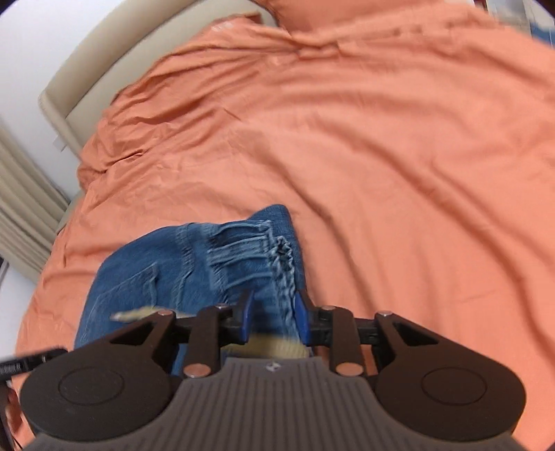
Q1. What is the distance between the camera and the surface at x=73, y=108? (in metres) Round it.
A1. Close to 0.88 m.

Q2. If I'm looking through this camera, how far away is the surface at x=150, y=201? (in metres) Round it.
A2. It's 0.42 m away.

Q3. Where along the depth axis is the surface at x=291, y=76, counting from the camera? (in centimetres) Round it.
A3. Estimated at 44 cm.

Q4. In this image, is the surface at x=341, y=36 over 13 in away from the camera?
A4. yes

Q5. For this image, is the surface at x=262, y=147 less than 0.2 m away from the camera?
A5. no

